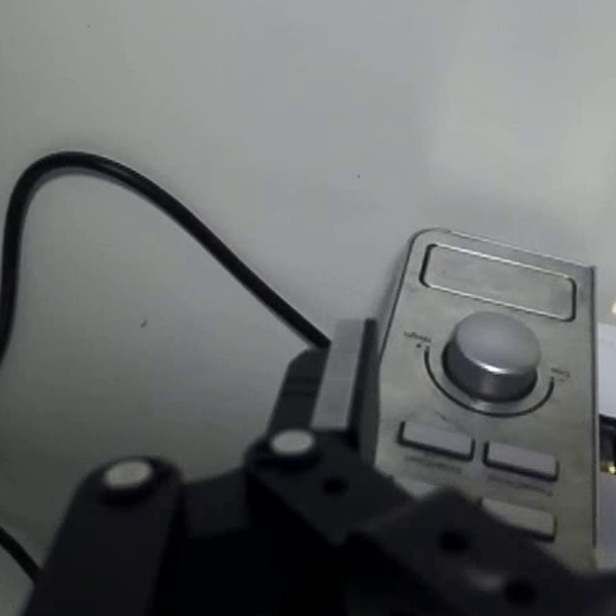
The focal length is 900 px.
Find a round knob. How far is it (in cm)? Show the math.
Location: (492, 356)
Endpoints: (449, 342), (536, 371)
Apparent span = √((536 − 449)² + (371 − 342)²) = 92 px
Physical span ≈ 3.1 cm
Distance from the camera = focal length × physical span / apparent span = 900 × 3.1 / 92 = 30.3 cm
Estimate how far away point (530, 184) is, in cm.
37.1
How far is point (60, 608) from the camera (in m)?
0.085
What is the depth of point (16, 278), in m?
0.435
